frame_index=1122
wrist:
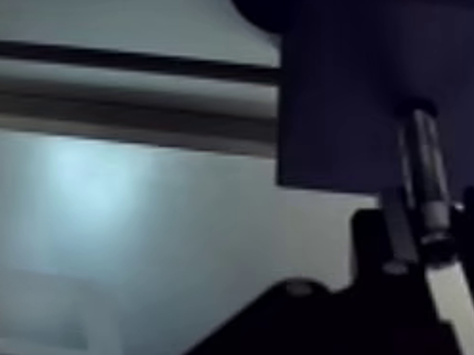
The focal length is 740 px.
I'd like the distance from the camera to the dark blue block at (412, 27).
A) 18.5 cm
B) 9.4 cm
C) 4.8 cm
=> A) 18.5 cm
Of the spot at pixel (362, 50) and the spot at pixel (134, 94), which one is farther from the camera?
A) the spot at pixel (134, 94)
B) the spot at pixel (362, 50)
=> A) the spot at pixel (134, 94)
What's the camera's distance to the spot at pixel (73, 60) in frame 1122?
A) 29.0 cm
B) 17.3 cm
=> A) 29.0 cm
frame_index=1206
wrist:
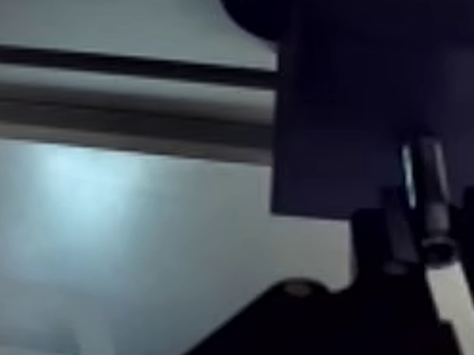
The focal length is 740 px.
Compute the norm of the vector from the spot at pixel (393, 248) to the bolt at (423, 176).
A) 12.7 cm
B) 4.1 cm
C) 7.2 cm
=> B) 4.1 cm
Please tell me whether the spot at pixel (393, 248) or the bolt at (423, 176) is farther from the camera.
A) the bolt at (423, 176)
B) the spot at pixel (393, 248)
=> A) the bolt at (423, 176)
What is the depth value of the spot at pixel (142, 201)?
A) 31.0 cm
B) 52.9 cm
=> A) 31.0 cm
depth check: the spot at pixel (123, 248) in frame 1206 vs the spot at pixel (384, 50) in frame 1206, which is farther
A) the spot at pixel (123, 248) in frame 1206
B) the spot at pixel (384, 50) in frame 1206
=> A) the spot at pixel (123, 248) in frame 1206
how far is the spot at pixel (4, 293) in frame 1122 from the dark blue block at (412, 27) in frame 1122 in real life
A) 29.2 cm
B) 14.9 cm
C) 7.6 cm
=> A) 29.2 cm
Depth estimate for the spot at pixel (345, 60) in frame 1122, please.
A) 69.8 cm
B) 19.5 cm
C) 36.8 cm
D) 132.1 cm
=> B) 19.5 cm
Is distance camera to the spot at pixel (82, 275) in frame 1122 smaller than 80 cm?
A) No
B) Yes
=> B) Yes
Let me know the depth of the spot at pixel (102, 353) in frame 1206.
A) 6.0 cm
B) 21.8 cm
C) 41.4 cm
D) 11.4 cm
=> C) 41.4 cm
